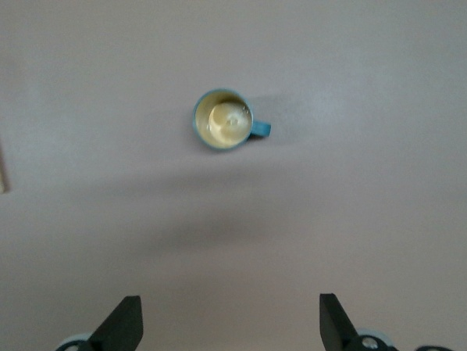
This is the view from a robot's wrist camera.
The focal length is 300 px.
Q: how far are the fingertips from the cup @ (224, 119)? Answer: 378 millimetres.
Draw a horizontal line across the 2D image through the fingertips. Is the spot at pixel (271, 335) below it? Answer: Yes.
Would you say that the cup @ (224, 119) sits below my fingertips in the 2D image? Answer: No.
